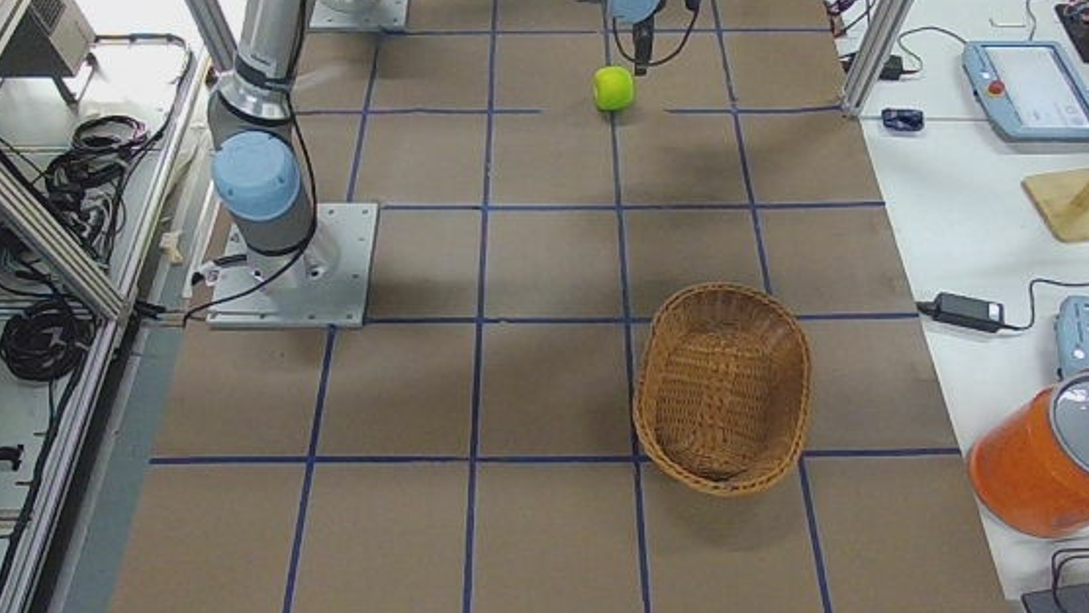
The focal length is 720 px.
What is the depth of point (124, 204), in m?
2.16
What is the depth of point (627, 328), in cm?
117.4
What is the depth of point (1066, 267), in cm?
132.0
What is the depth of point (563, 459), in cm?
106.2
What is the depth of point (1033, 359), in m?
1.22
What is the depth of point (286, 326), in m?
1.18
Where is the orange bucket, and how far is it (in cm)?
(1074, 453), 91.9 cm
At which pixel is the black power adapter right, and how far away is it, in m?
(950, 308), 1.253 m
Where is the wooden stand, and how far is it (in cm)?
(1074, 206), 137.3 cm
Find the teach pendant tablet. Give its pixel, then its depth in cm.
(1027, 91), 151.5 cm
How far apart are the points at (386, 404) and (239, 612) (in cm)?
34.6
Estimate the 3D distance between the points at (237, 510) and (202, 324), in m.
0.34
